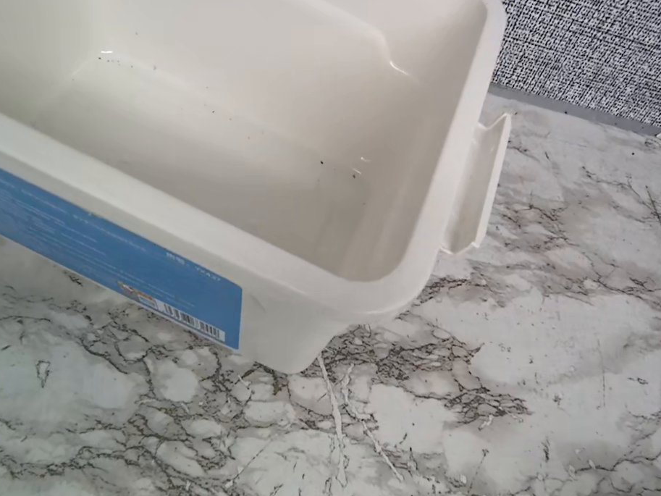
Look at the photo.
What depth does the camera see point [180, 456] at? Use centimeters. Number only.
30.0
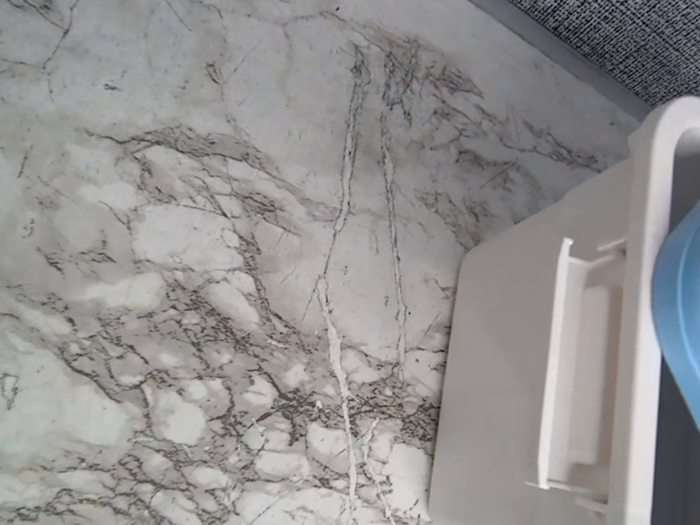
What depth does the camera see point [229, 106] at? Use centimeters. Number only.
32.8
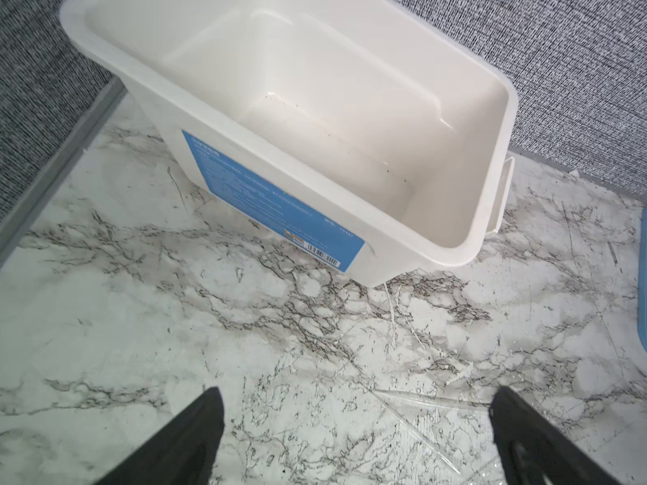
What depth does the camera see point [95, 359] at? Use centimeters. Number only.
28.1
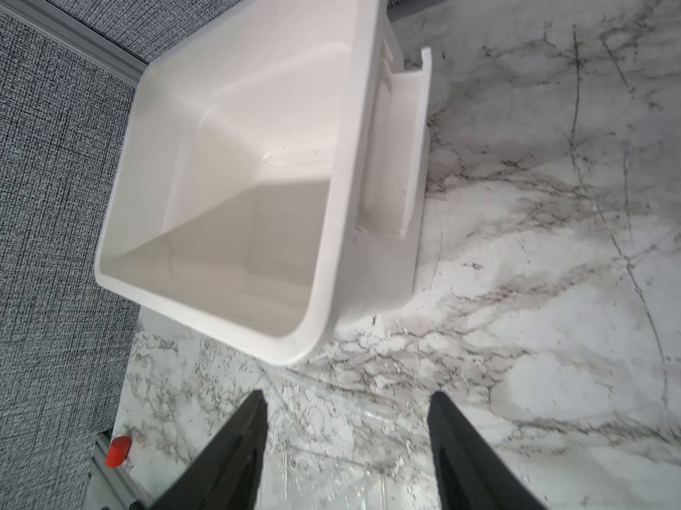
What depth does the camera see point [309, 129] at? Use centimeters. Number only.
36.2
